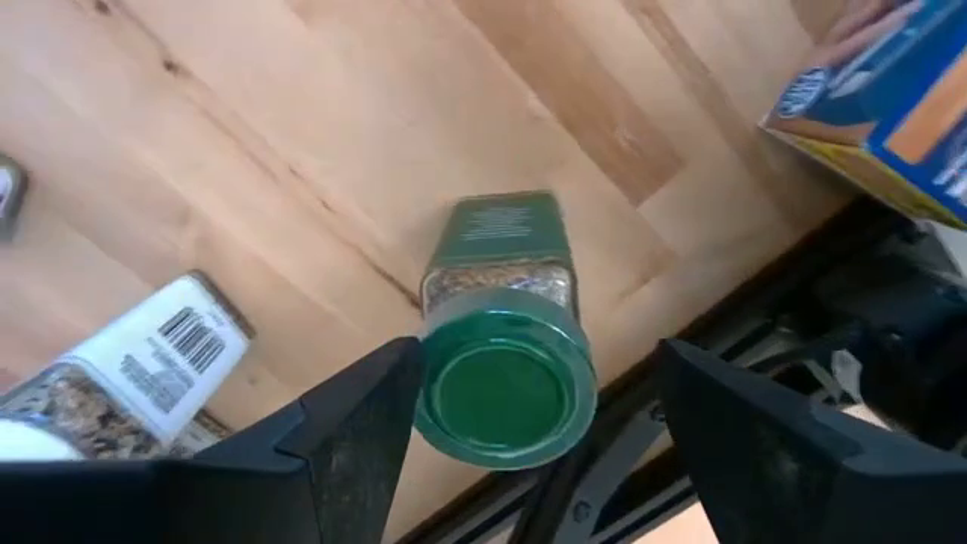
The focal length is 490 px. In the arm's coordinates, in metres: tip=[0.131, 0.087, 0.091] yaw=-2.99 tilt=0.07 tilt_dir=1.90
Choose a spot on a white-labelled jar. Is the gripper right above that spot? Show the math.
White-labelled jar: pixel (136, 355)
Spot straight below the gripper: (540, 356)
Error right in the image ≈ -0.130 m
Error up in the image ≈ -0.033 m
Image right, in the arm's axes = (cos(yaw), sin(yaw)) = (cos(-2.99), sin(-2.99)) = (-0.989, -0.151)
Image up, in the arm's axes = (-sin(yaw), cos(yaw)) = (0.151, -0.989)
Move = error right × image right + error up × image up = -0.130 × (-0.989, -0.151) + (-0.033) × (0.151, -0.989) = (0.124, 0.052) m
Target = tip + move = (0.131, 0.087) + (0.124, 0.052) = (0.255, 0.139) m
Distance to move = √(0.124² + 0.052²) = 0.134 m
Lined up (within 0.02 m)? 0.134 ≥ 0.02, so no
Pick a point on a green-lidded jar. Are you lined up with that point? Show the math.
Green-lidded jar: pixel (499, 363)
Spot straight below the gripper: (540, 356)
Error right in the image ≈ -0.009 m
Error up in the image ≈ 0.000 m
Image right, in the arm's axes = (cos(yaw), sin(yaw)) = (cos(-2.99), sin(-2.99)) = (-0.989, -0.151)
Image up, in the arm's axes = (-sin(yaw), cos(yaw)) = (0.151, -0.989)
Move = error right × image right + error up × image up = -0.009 × (-0.989, -0.151) + 0.000 × (0.151, -0.989) = (0.009, 0.001) m
Target = tip + move = (0.131, 0.087) + (0.009, 0.001) = (0.140, 0.088) m
Distance to move = √(0.009² + 0.001²) = 0.009 m
Lined up (within 0.02 m)? 0.009 < 0.02, so yes
